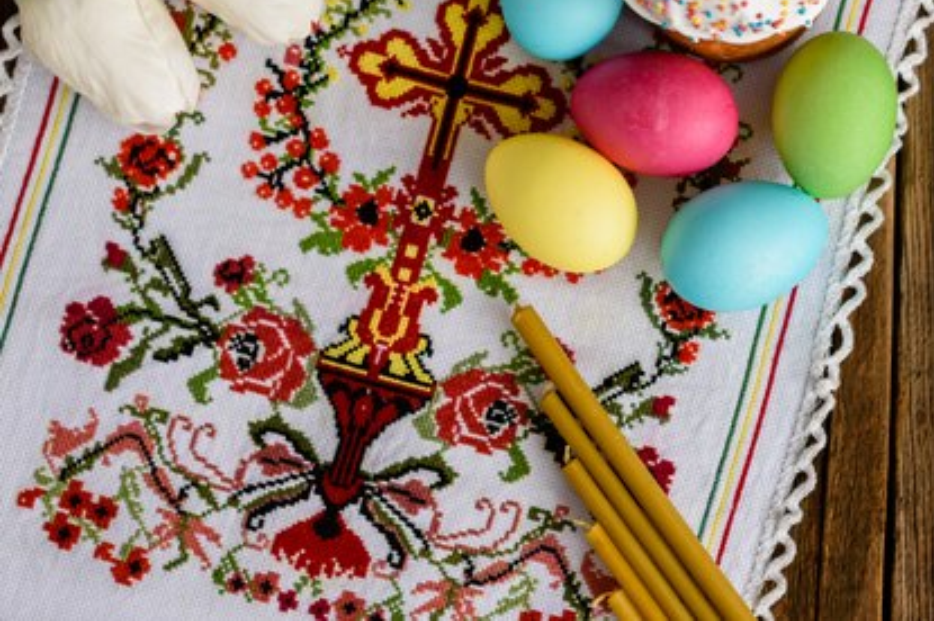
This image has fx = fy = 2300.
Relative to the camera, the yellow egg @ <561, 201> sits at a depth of 77 centimeters.
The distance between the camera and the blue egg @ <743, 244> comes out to 77 centimeters.
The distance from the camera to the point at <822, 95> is 77 centimeters.
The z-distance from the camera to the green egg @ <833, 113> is 77 centimeters.
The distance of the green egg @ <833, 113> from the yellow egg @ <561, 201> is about 10 centimeters.
